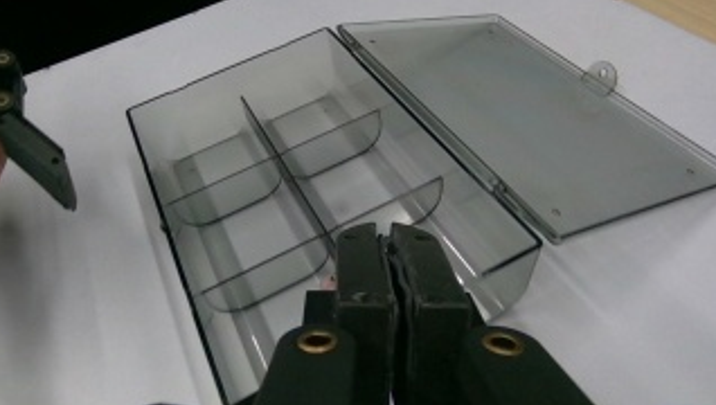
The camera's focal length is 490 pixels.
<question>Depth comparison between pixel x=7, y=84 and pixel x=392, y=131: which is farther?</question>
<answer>Pixel x=392, y=131</answer>
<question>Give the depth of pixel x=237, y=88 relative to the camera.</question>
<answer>28.2 centimeters</answer>
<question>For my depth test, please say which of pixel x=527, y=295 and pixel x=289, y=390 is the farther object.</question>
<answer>Pixel x=527, y=295</answer>
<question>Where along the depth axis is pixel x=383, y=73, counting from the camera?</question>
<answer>25.1 centimeters</answer>
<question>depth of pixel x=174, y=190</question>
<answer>26.4 centimeters</answer>
